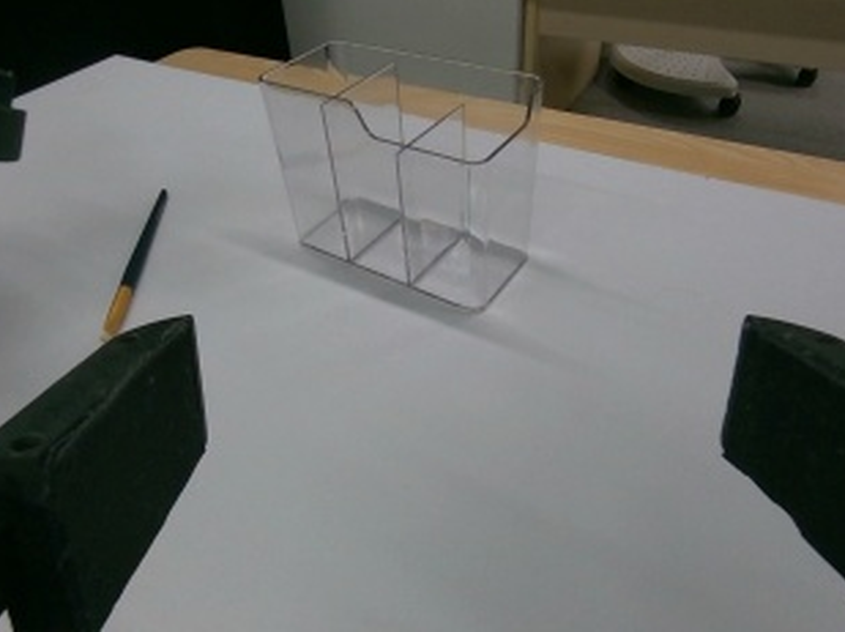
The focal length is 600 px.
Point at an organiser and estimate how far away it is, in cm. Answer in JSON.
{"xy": [447, 176], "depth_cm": 25.7}
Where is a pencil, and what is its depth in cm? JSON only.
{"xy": [135, 269], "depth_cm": 34.3}
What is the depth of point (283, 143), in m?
0.310
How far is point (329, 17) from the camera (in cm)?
163.9
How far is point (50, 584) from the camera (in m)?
0.060
